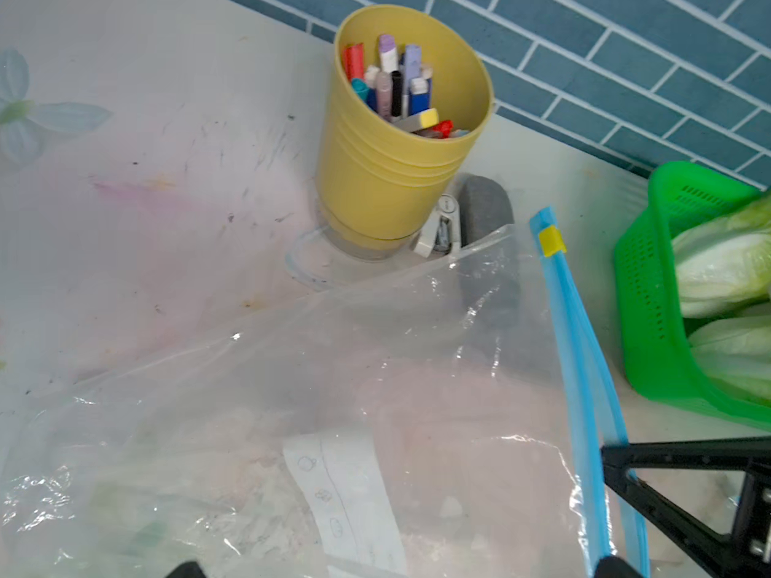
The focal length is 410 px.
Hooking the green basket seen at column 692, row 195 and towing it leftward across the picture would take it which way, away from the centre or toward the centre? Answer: toward the centre
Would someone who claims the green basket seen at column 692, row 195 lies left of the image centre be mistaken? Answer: yes
